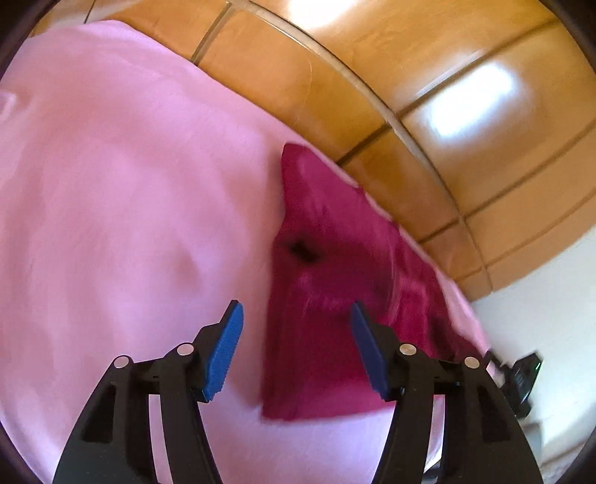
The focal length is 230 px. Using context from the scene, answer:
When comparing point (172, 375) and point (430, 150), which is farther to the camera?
point (430, 150)

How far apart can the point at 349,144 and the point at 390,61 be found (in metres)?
0.21

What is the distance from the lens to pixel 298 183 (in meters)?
0.23

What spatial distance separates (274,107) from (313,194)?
0.941ft

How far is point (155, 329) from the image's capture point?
0.359 ft

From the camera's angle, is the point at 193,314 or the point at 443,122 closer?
the point at 193,314

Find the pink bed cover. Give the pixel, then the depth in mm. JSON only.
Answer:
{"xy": [130, 223], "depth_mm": 124}

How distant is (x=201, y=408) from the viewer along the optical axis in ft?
0.33

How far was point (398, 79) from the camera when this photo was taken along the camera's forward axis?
0.32m

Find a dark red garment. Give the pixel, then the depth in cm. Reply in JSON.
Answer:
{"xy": [328, 298], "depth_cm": 17.7}

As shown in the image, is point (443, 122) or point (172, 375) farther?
point (443, 122)

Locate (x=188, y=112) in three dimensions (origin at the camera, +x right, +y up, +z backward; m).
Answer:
(-0.128, 0.157, -0.208)

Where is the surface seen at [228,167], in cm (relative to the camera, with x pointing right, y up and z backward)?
(-7.0, 8.0, -21.0)

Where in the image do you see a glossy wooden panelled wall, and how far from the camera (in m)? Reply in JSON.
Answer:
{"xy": [410, 93], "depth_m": 0.334}

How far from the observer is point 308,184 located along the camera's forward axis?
23.7cm

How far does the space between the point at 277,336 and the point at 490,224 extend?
0.75 m

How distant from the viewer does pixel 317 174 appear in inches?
10.29

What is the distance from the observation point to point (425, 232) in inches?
24.47

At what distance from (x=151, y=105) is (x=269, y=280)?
225mm

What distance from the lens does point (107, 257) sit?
105 millimetres
